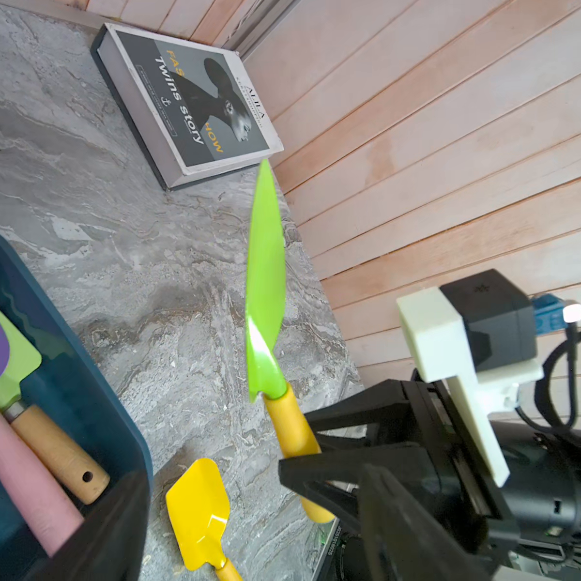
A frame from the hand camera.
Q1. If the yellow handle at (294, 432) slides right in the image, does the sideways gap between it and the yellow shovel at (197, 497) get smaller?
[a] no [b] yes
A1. [a]

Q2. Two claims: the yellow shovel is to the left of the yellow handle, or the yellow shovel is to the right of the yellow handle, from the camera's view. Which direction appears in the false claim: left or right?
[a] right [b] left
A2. [a]

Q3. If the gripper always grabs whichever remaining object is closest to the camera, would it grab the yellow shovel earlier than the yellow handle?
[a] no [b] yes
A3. [a]

